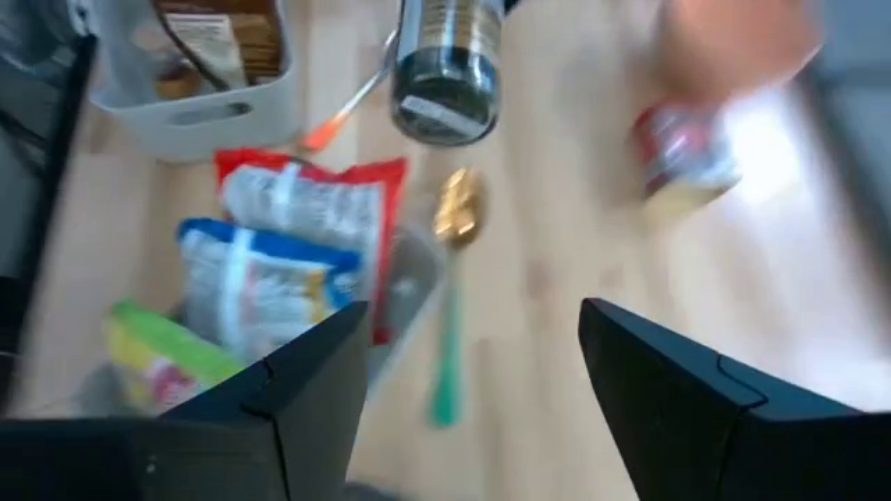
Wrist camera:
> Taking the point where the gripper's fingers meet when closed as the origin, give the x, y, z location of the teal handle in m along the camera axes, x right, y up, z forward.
[-0.007, -0.092, 0.230]
